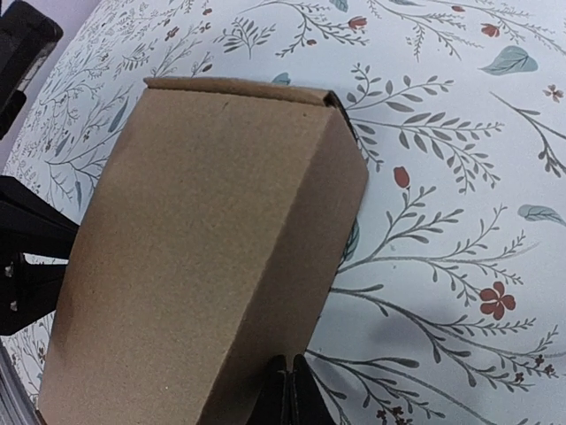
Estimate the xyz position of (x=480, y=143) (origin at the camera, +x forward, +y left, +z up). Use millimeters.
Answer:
(107, -83, 28)

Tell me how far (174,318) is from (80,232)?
0.215 ft

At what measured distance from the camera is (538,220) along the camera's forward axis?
89mm

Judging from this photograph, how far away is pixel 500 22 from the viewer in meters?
0.12

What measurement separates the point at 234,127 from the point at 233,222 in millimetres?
30

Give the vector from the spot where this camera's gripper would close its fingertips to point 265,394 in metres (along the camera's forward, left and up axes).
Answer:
(-0.024, 0.006, 0.005)

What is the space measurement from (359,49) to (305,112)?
9.4cm

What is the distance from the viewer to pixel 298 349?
0.10 meters

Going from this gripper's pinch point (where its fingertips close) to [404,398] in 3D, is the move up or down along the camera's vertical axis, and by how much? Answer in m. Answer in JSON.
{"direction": "down", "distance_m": 0.017}

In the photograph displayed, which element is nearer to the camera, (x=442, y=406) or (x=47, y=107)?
(x=442, y=406)

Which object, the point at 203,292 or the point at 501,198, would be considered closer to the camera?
the point at 203,292

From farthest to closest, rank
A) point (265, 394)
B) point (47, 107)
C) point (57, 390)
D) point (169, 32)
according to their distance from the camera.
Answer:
point (47, 107) > point (169, 32) > point (57, 390) > point (265, 394)

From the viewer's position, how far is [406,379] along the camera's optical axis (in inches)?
3.69

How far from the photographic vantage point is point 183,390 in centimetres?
7.0

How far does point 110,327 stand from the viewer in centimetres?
8.6

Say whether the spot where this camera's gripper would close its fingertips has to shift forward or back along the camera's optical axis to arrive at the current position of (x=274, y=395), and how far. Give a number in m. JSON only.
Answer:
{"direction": "back", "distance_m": 0.025}

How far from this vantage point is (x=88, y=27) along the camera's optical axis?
1.287 ft

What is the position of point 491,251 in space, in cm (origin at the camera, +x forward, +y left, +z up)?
(9.5, -7.8, -1.5)

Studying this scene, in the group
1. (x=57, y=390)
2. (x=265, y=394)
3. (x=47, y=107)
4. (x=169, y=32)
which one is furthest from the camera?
(x=47, y=107)

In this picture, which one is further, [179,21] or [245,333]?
[179,21]

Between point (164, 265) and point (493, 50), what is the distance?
0.18 metres

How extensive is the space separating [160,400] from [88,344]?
4.0 centimetres

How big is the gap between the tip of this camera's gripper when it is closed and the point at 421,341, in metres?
0.05

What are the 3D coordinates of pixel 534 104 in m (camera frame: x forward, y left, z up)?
(0.099, -0.115, 0.049)

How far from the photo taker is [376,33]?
143mm

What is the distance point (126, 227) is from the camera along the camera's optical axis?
9.4 centimetres
